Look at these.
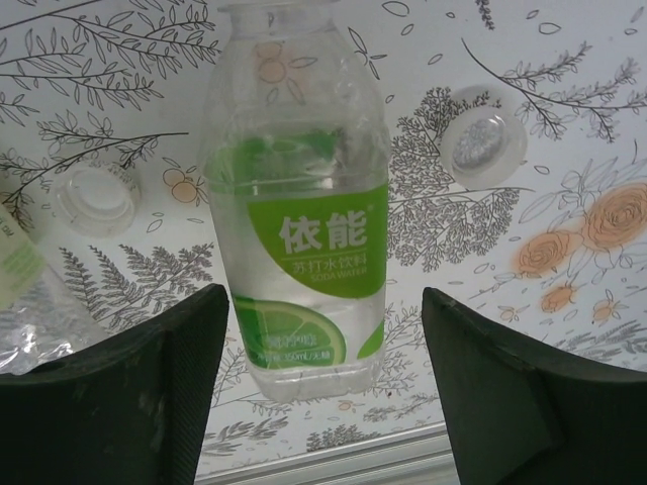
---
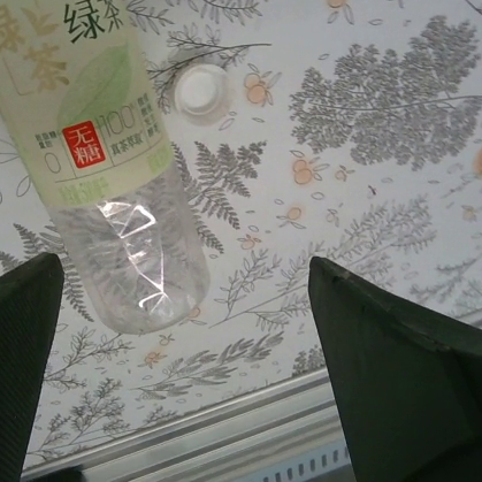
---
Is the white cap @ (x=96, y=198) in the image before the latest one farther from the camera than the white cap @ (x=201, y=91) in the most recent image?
no
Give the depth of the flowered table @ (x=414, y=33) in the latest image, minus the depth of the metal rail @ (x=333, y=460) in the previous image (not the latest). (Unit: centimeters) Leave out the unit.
-5.5
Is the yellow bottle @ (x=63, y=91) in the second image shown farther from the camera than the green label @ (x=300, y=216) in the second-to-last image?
yes
